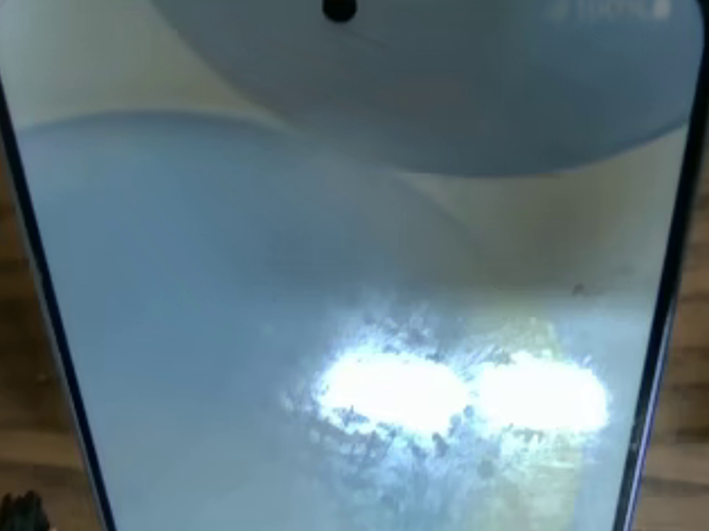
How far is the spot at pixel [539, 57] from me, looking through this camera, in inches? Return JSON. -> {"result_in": 2.9}
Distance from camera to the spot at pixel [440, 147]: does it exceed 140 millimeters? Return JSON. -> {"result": false}
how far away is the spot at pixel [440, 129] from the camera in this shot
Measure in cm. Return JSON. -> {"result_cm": 7.8}
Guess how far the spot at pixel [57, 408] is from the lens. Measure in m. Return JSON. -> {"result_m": 0.108}
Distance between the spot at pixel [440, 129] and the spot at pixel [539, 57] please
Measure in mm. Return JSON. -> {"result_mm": 12}
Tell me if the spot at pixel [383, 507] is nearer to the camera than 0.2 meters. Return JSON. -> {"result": true}
